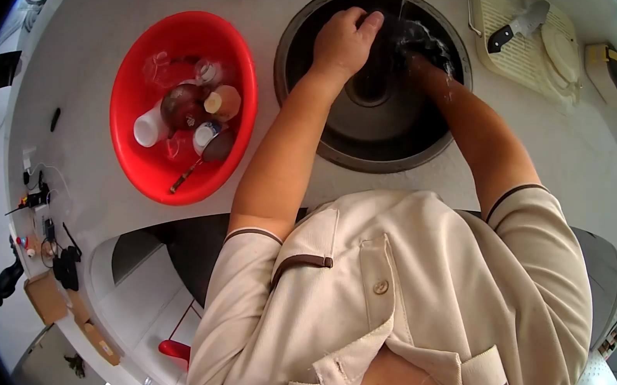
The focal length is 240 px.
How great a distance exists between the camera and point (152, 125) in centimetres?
34.6

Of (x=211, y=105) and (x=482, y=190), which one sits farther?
(x=211, y=105)

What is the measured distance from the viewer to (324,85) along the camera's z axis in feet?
0.812

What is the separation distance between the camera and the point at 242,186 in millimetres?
285

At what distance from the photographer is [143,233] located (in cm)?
155.7

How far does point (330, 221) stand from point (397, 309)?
125 mm

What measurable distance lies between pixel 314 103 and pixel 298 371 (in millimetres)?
256

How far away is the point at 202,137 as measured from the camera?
13.88 inches

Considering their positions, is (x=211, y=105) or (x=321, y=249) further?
(x=211, y=105)

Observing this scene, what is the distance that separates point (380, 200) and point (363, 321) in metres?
0.174

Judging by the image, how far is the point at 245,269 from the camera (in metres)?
0.218

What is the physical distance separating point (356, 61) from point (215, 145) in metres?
0.246

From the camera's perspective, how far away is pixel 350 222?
0.258 metres

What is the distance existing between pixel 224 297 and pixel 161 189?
0.829ft

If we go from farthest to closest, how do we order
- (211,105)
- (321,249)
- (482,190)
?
1. (211,105)
2. (482,190)
3. (321,249)

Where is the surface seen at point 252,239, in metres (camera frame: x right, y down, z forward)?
(-0.060, 0.049, 0.246)

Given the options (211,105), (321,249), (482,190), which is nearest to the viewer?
(321,249)

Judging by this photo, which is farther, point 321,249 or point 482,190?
point 482,190

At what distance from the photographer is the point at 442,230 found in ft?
0.614

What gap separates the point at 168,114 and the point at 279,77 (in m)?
0.197

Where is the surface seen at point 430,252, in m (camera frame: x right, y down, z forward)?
(0.098, 0.049, 0.173)

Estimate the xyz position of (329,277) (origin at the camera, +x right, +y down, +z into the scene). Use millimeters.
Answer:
(17, 70, 190)

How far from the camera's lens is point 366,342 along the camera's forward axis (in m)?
0.131
